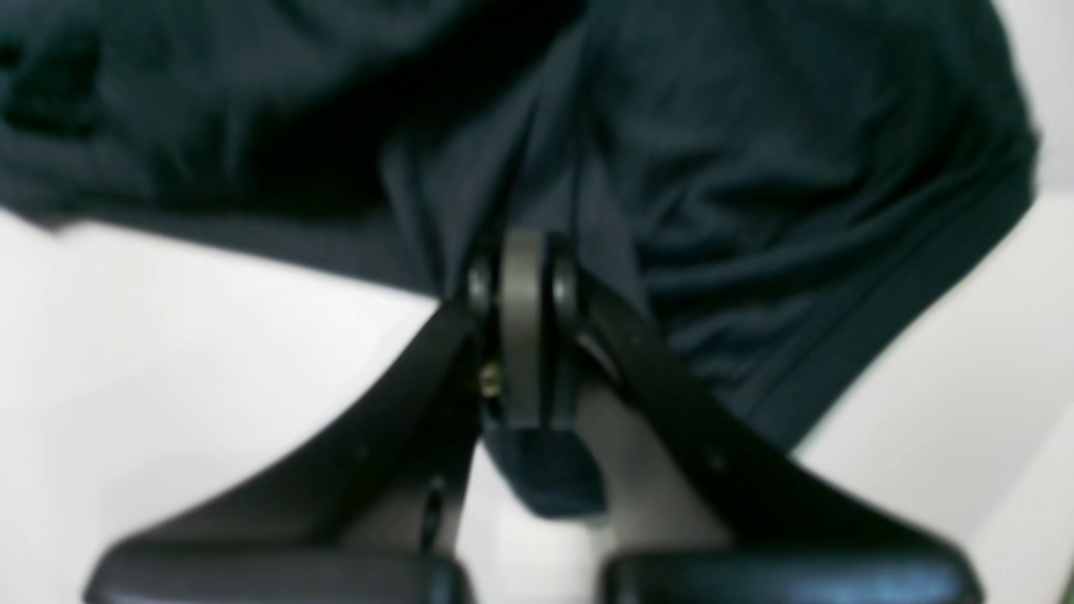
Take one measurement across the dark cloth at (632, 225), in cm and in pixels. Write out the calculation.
True size ~ 29.8 cm
Endpoints: (132, 225), (1012, 225)
Apparent size = 1012 - 132 = 880 px
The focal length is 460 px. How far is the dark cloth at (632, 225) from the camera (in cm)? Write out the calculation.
Distance from the camera = focal length * true size / apparent size = 460 * 29.8 / 880 = 15.6 cm
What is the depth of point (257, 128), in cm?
13.6
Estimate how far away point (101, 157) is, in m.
0.14
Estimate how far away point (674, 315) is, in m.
0.15
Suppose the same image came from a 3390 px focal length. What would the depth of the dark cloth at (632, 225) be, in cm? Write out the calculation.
Distance from the camera = focal length * true size / apparent size = 3390 * 29.8 / 880 = 114.8 cm
